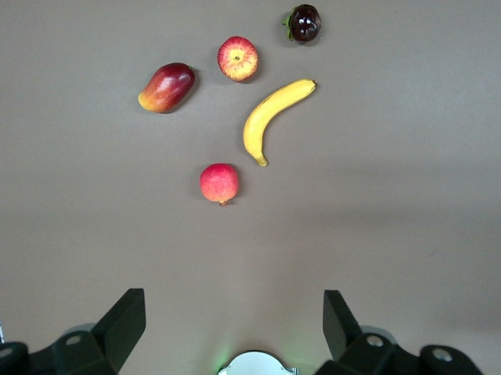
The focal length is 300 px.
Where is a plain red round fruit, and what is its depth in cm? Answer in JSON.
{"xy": [218, 177], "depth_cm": 58.7}
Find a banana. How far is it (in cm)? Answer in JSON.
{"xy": [287, 95], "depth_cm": 57.0}
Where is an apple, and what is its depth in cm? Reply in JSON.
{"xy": [237, 54], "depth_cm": 53.6}
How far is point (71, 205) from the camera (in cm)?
68.8
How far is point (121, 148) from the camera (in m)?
0.65
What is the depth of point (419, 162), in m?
0.61
